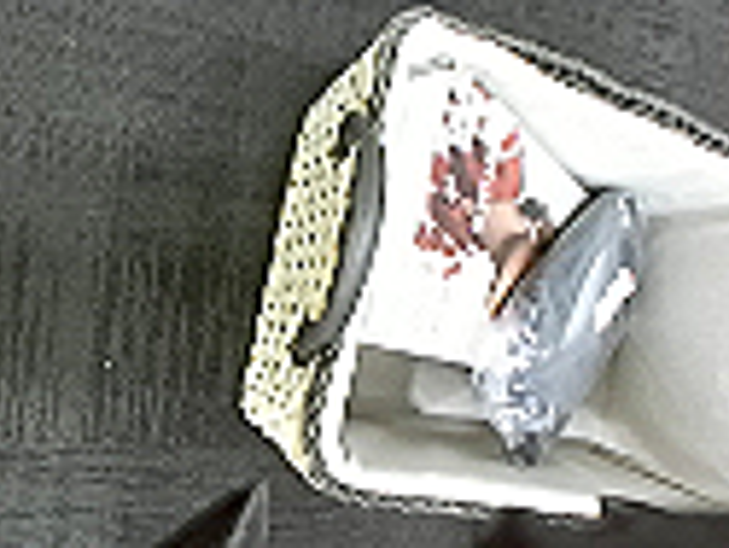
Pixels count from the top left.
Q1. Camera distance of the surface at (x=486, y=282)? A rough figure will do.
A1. about 36 cm

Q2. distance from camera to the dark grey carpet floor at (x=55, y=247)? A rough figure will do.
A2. about 38 cm

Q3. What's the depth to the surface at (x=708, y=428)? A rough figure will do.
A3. about 45 cm

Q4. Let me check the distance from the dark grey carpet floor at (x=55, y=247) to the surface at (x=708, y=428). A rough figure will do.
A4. about 54 cm

